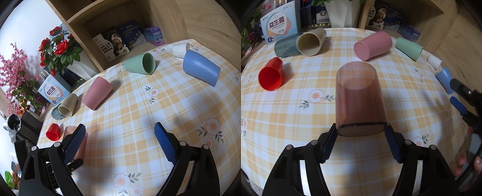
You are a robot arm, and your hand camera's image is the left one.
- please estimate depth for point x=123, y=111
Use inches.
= 10.0
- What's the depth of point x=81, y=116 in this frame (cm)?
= 34.1
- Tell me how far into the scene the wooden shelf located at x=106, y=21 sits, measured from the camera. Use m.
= 0.533
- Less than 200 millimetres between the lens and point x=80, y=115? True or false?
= false
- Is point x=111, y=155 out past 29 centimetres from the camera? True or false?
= false
